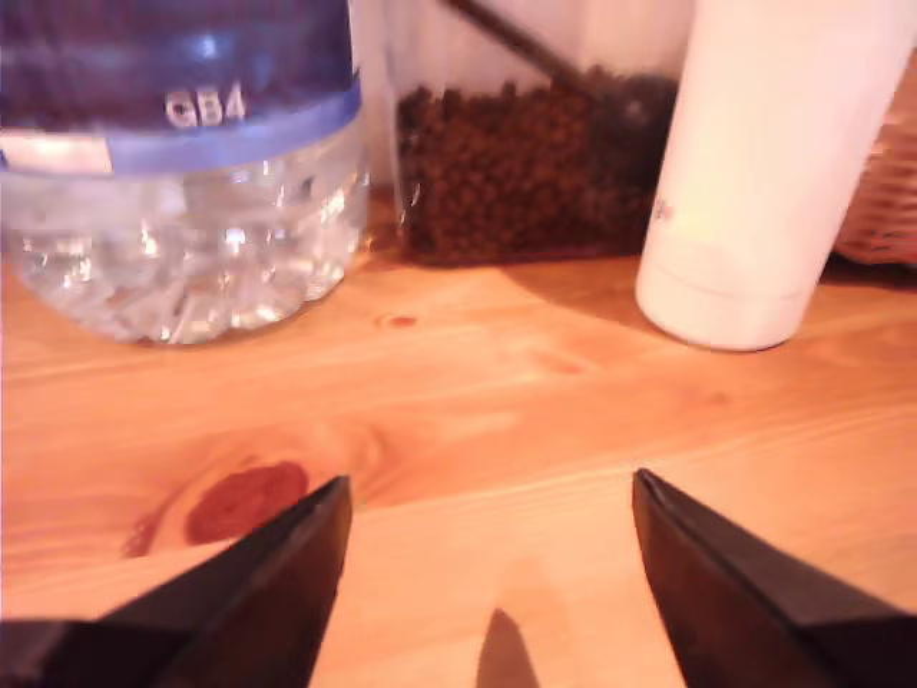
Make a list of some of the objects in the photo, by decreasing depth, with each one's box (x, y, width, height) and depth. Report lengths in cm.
1. clear coffee bean container: [387, 0, 304, 267]; 28.4 cm
2. brown wicker basket: [835, 52, 82, 213]; 28.2 cm
3. clear plastic water bottle: [0, 0, 368, 344]; 21.4 cm
4. white cylindrical bottle: [638, 0, 279, 350]; 20.4 cm

